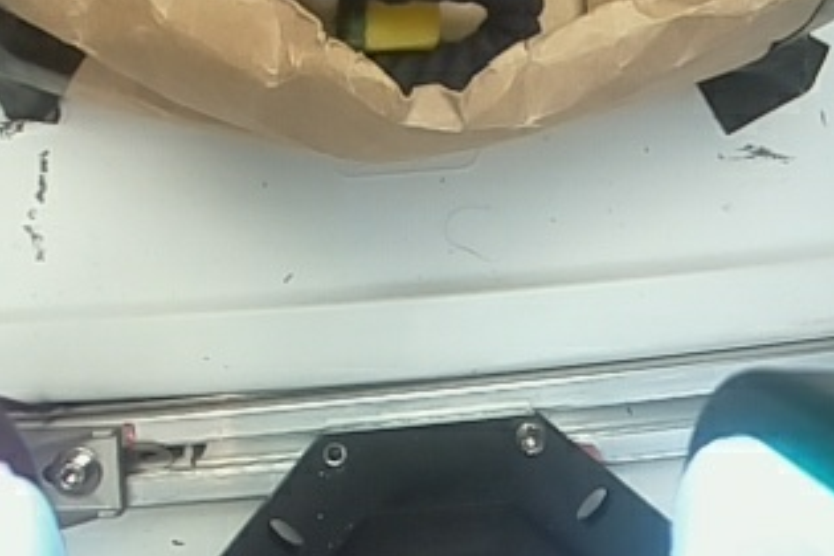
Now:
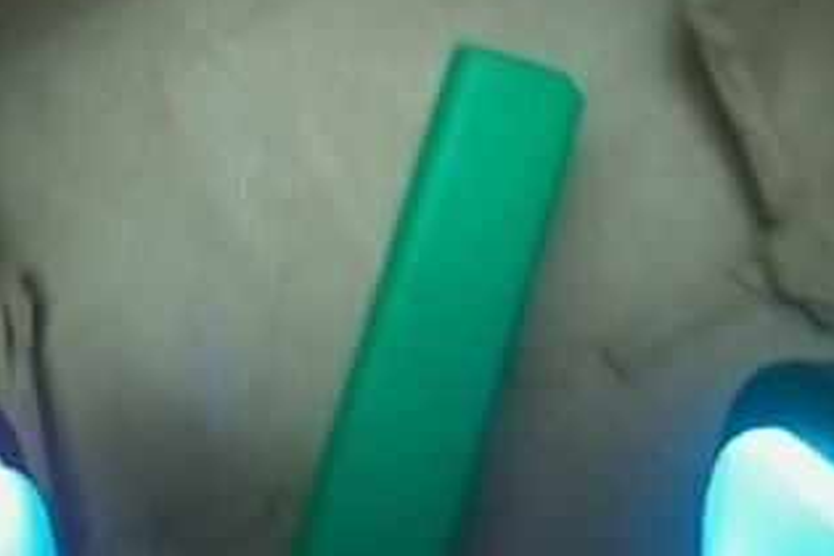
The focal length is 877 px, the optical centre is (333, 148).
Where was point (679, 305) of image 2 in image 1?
out of view
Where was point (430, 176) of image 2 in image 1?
out of view
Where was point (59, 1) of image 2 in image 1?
out of view
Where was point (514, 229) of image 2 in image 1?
out of view
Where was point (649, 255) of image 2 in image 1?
out of view
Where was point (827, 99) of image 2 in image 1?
out of view
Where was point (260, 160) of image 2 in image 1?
out of view
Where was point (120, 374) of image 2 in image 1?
out of view
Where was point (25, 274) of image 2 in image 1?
out of view
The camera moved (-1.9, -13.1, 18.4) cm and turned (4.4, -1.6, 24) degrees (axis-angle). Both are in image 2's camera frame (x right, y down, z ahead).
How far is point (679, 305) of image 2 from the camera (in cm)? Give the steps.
Match in image 1: out of view, so can't triangulate
Depth by eye ≈ 11.3 cm
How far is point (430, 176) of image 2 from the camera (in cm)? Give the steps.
Match in image 1: out of view, so can't triangulate
Depth by eye ≈ 9.2 cm
